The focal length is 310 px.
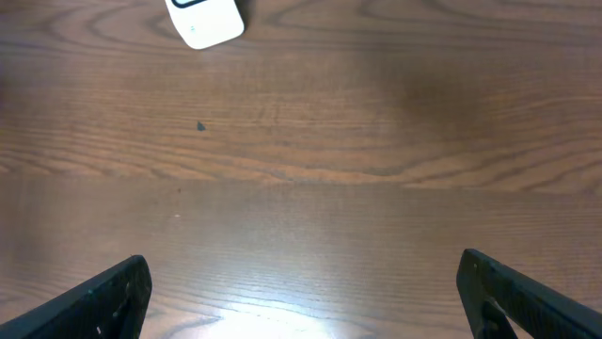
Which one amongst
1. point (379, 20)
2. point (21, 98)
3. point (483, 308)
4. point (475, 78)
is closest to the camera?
point (483, 308)

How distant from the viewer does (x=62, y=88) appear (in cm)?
48.6

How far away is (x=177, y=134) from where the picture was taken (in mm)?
444

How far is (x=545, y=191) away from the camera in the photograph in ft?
1.197

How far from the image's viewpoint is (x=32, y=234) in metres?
0.449

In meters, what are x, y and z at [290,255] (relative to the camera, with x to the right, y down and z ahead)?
(-0.010, 0.113, 0.393)

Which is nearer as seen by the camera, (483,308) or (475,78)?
(483,308)

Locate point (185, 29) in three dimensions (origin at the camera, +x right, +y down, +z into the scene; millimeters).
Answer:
(-154, -190, 417)

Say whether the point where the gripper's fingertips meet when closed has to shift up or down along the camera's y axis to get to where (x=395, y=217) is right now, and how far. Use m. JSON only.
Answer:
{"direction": "down", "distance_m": 0.028}

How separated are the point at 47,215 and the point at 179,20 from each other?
0.346 meters

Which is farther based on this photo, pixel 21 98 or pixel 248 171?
pixel 21 98

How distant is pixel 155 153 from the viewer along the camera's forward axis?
1.456ft

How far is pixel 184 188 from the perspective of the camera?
0.429 m

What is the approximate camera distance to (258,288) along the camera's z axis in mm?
392

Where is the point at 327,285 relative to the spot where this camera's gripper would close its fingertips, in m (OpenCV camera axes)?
(0.037, 0.112, 0.286)

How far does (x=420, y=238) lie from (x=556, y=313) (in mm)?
337

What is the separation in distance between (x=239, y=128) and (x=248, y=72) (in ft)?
0.282

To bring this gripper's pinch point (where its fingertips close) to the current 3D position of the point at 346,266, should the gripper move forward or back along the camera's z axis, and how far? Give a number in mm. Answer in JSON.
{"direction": "forward", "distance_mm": 287}

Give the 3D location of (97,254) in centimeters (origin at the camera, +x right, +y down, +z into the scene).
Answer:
(-28.5, 12.3, 43.0)

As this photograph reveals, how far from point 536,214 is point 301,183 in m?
0.287

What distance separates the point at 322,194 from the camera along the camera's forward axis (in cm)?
40.1

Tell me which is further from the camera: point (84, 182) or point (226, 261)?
point (84, 182)

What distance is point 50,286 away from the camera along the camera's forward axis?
0.431m

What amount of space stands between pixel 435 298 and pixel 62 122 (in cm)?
59.1

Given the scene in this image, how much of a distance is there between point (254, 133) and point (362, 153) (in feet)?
0.496

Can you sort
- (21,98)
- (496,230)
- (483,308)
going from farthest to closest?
(21,98) → (496,230) → (483,308)

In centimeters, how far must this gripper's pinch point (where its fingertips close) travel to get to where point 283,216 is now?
31.0
